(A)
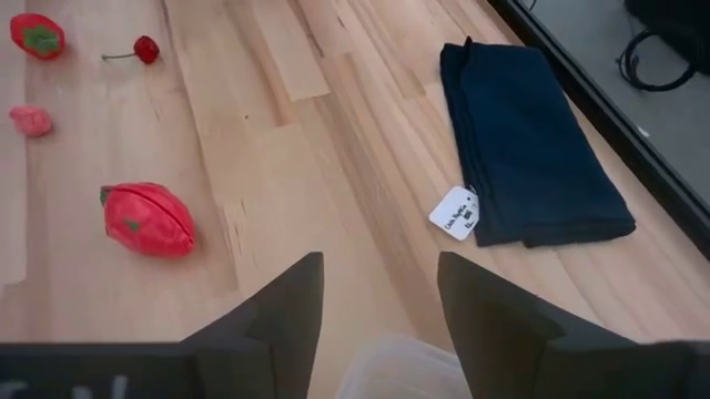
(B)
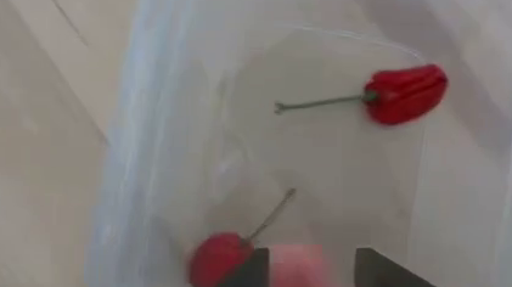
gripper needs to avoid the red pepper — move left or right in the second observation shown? left
